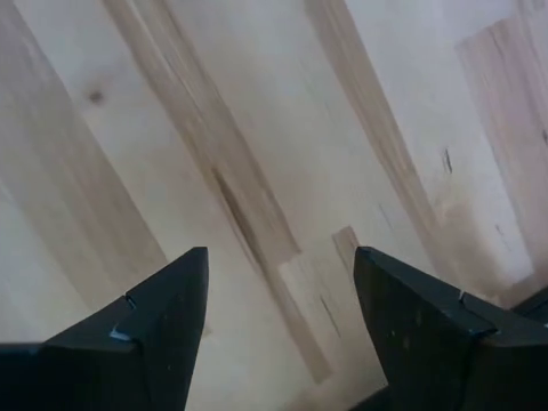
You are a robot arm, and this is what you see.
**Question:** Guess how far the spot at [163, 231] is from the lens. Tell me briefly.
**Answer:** The depth is 17.2 cm.

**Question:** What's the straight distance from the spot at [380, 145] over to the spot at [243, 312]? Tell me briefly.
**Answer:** About 10.9 cm, straight-line.

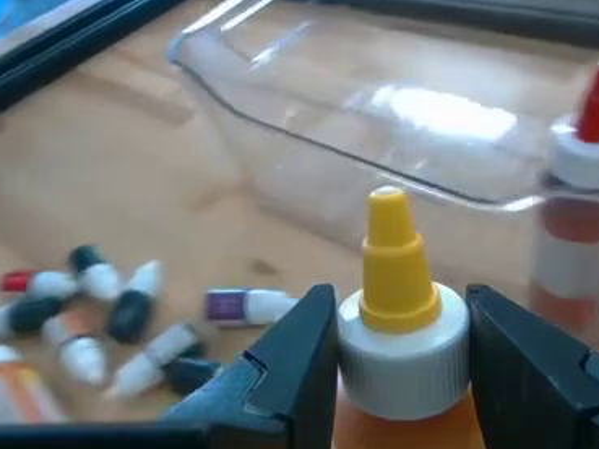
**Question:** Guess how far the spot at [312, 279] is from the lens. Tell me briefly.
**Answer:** The depth is 29.0 cm.

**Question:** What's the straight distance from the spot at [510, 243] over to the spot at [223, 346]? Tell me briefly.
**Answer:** About 15.9 cm, straight-line.

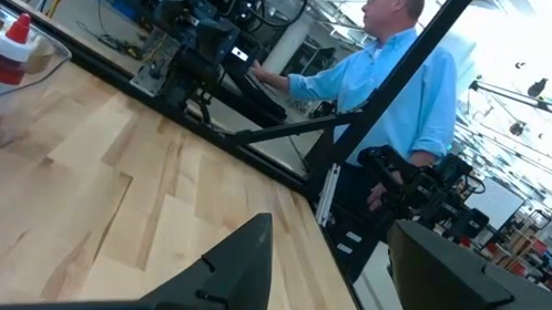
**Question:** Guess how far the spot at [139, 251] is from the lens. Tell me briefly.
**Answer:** The depth is 31.4 cm.

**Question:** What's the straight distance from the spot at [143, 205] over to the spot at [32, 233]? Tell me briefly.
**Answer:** About 11.6 cm, straight-line.

